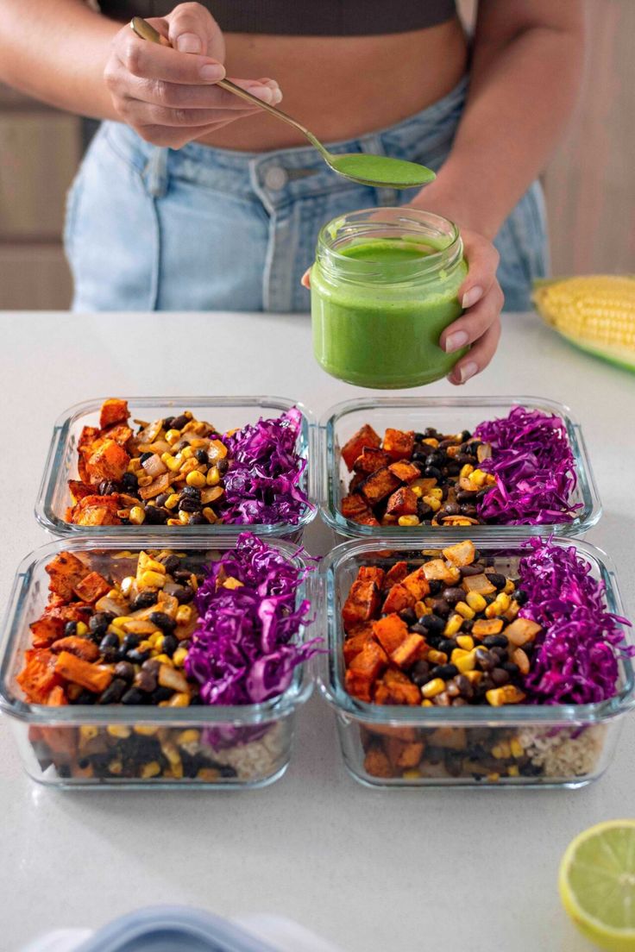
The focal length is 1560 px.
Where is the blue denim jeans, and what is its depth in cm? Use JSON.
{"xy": [248, 220], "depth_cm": 108.5}
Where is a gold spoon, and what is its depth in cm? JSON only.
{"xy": [339, 165], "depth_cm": 85.3}
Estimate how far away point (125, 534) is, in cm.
82.3
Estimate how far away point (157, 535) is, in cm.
82.2
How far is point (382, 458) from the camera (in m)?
0.881
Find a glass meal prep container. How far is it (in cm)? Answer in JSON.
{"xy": [442, 422], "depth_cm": 95.4}
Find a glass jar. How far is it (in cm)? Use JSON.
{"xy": [386, 296], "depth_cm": 81.7}
